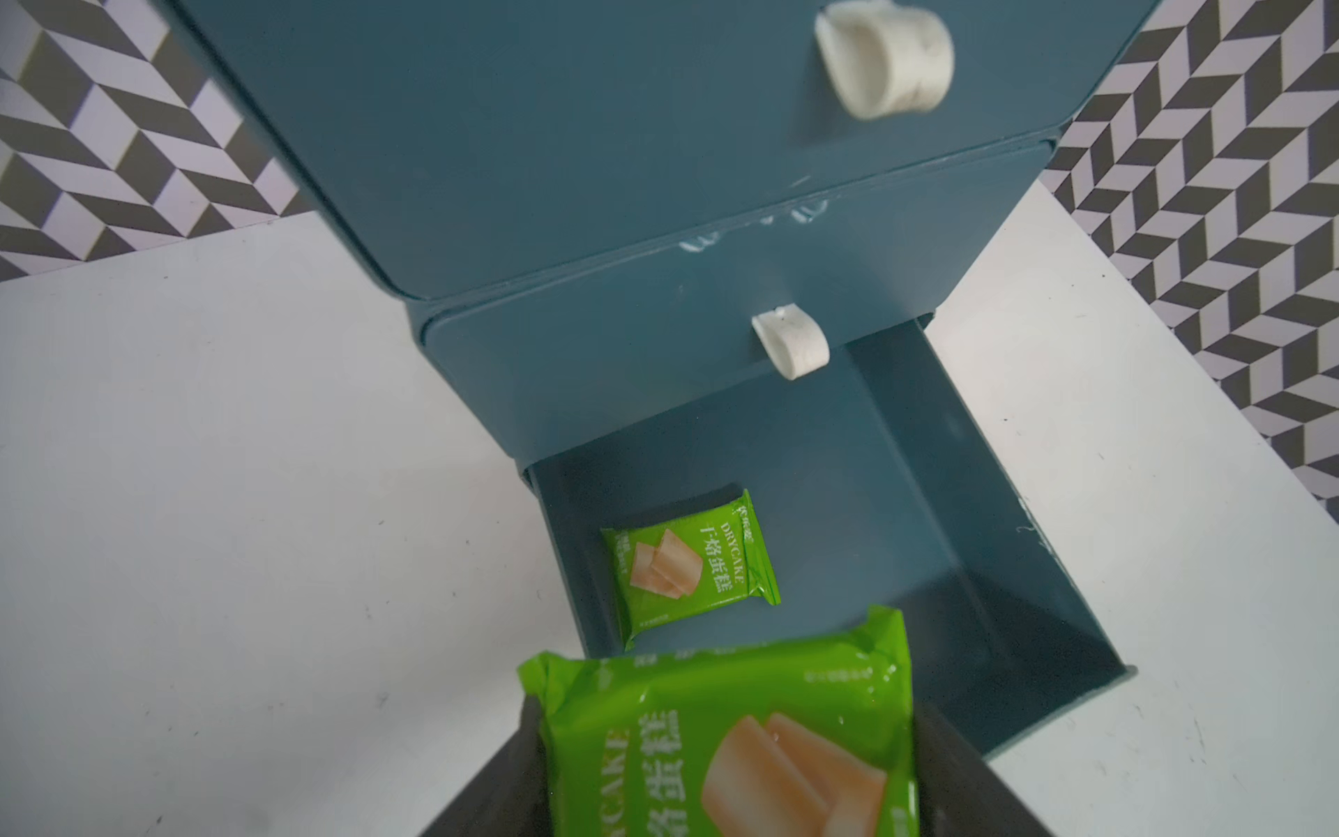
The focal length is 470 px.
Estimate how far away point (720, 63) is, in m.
0.08
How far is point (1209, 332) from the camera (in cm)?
36.4
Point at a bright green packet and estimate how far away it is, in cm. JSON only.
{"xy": [750, 742], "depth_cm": 8.6}
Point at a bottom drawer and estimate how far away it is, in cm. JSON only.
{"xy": [895, 518], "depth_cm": 25.5}
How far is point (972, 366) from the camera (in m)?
0.31
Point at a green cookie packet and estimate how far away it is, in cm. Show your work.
Position in the image: (690, 565)
Edge pixels: (618, 588), (765, 549)
Size in pixels = √((765 − 618)² + (588 − 549)²) = 152 px
Actual size ≈ 7.3 cm
Depth = focal length × actual size / size in pixels = 470 × 7.3 / 152 = 22.6 cm
